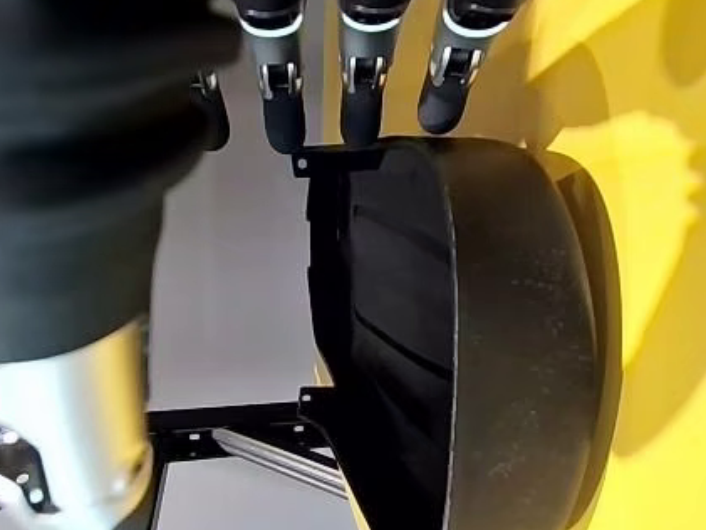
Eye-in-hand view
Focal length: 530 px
- Does the camera see the point at (109, 296) at a greater distance than the point at (567, 0)? True or false?
= False
- how far away is the point at (567, 431) from the camera in this shot
Answer in cm.
= 17.3
- Guess how far the point at (143, 453) is from the lens. Answer in cm.
= 8.8
- Camera distance of the point at (701, 158) (cm)?
= 14.2
- camera to the point at (131, 233) distance pls
Answer in cm.
= 6.0
- I want to know how far the point at (81, 344) is from the camera. Answer in cm.
= 6.7
- Can you measure the point at (701, 158) to the point at (143, 453) (cm)?
= 14.9
